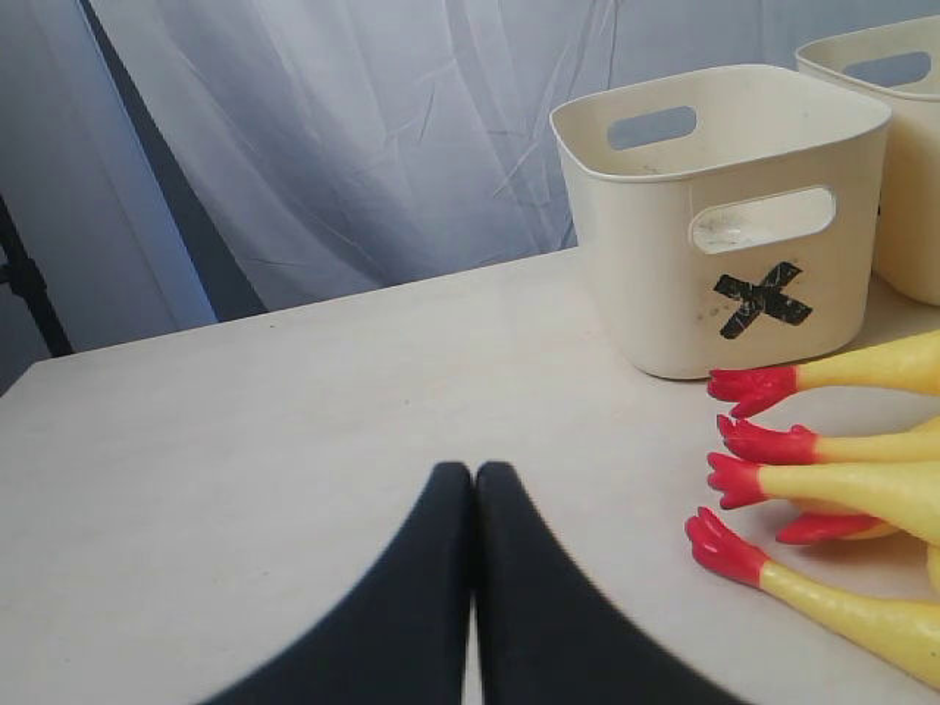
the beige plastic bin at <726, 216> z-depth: 65.2 centimeters.
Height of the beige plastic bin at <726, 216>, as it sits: 14.6 centimeters.
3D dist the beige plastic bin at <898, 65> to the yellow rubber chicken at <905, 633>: 54.2 centimeters.
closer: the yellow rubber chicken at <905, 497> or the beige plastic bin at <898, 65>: The yellow rubber chicken.
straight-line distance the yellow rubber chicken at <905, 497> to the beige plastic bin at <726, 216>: 42.2 centimeters.
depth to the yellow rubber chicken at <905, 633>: 27.2 centimeters.
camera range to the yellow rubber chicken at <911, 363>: 30.2 centimeters.
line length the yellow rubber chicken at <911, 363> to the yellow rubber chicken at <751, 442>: 7.2 centimeters.
